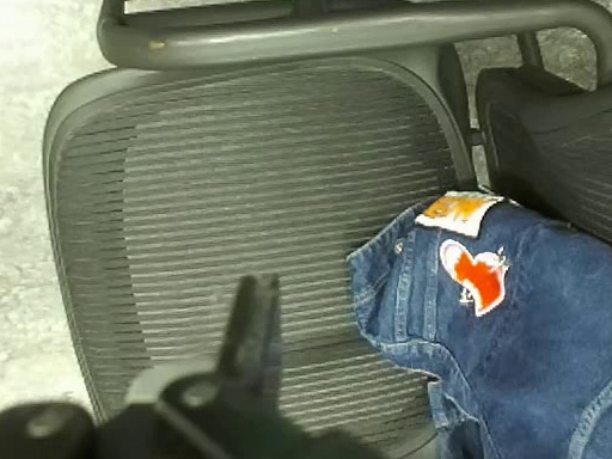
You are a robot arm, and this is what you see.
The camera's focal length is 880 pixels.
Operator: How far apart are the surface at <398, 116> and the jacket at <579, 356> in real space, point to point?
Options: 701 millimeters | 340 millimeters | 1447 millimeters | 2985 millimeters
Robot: 340 millimeters
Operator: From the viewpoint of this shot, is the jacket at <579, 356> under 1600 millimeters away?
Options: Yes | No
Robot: Yes
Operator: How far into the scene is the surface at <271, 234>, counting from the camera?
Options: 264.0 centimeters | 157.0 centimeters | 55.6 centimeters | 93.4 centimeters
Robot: 93.4 centimeters
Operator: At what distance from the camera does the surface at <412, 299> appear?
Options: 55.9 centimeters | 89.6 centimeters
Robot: 89.6 centimeters
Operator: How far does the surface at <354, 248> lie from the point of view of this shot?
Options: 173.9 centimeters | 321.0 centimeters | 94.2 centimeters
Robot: 94.2 centimeters
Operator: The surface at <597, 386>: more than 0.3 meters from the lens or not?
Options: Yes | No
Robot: Yes
